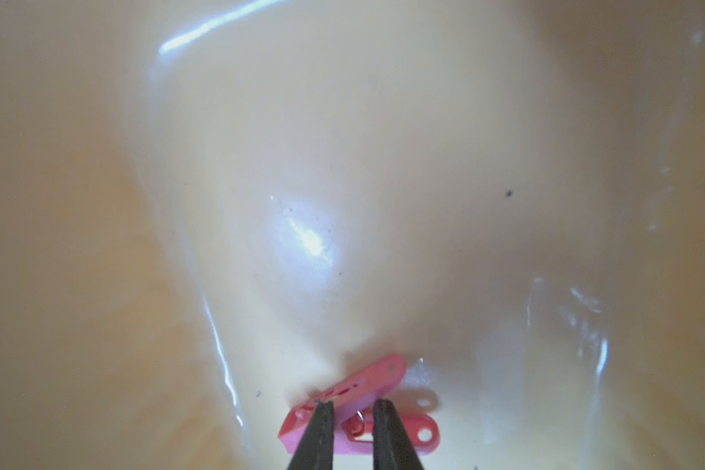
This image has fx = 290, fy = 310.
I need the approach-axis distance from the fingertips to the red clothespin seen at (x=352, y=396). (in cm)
0.7 centimetres.
